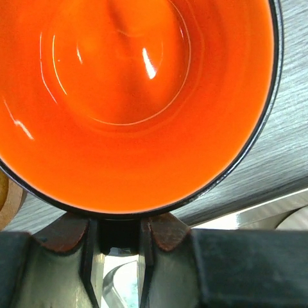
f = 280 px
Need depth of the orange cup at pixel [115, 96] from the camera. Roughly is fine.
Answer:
15 centimeters
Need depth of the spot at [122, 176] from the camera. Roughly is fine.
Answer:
11 centimeters
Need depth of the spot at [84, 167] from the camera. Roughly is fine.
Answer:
11 centimeters
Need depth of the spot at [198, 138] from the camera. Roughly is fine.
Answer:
11 centimeters
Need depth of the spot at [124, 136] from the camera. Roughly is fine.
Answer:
14 centimeters
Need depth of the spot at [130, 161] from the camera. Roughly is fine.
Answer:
12 centimeters
